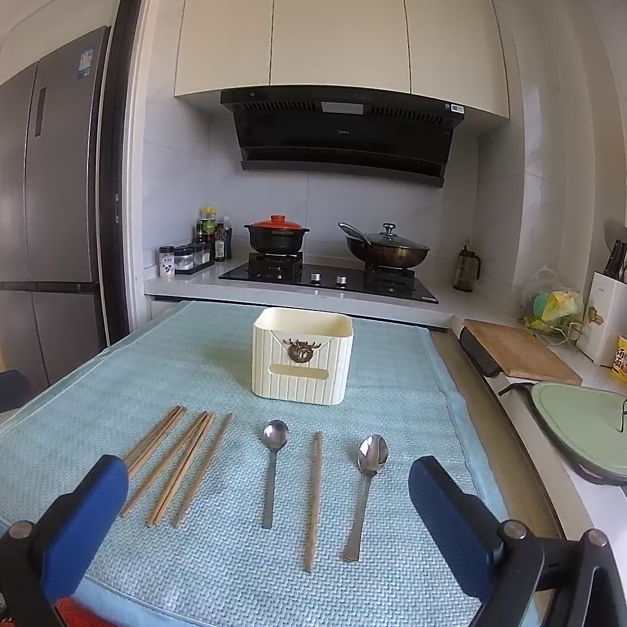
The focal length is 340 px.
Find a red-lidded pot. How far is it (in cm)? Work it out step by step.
Location: (276, 236)
Opposite edges: (249, 234), (304, 234)
Apparent size = 304 - 249 = 55 px
Real size ≈ 20.8 cm
Depth = focal length · real size / apparent size = 340 · 20.8 / 55 = 128.6 cm
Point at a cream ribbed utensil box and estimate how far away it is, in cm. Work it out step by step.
Location: (301, 348)
Opposite edges: (253, 350), (349, 361)
Apparent size = √((349 - 253)² + (361 - 350)²) = 97 px
Real size ≈ 15.8 cm
Depth = focal length · real size / apparent size = 340 · 15.8 / 97 = 55.4 cm
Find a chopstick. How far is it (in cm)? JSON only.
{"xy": [212, 451], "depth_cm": 45.0}
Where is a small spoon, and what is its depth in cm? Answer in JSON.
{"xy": [276, 433], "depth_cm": 47.2}
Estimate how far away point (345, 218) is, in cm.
142.3
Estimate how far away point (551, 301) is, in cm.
72.0
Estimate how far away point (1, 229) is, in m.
1.16
